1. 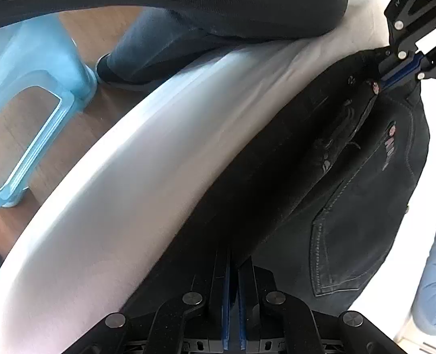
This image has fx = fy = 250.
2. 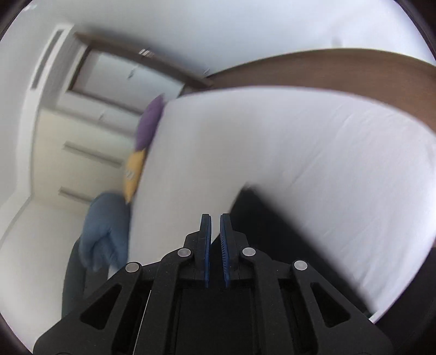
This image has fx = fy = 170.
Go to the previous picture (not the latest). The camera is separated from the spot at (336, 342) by 5.6 cm.
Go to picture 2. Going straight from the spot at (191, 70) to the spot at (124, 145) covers 157.6 cm.
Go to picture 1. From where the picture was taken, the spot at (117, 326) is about 6.3 cm away.
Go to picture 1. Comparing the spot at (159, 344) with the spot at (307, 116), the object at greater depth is the spot at (307, 116).
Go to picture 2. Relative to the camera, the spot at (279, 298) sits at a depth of 4.9 cm.
